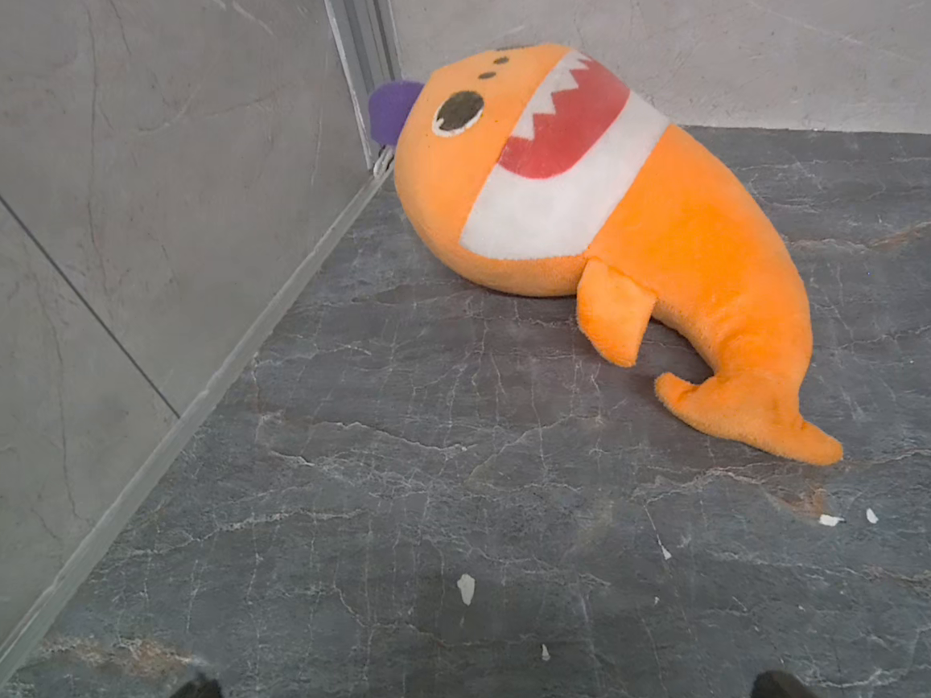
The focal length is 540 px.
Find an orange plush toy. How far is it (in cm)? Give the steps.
Location: (561, 193)
Edges: (578, 319), (696, 140)
Span in the image = √((696 - 578)² + (319 - 140)²) = 214 px
Real span ≈ 8.7 cm
Distance from the camera = focal length · real span / span in the image = 540 · 8.7 / 214 = 22.0 cm
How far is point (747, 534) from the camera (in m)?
0.191
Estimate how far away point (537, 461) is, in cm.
22.0
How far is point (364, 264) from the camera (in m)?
0.322
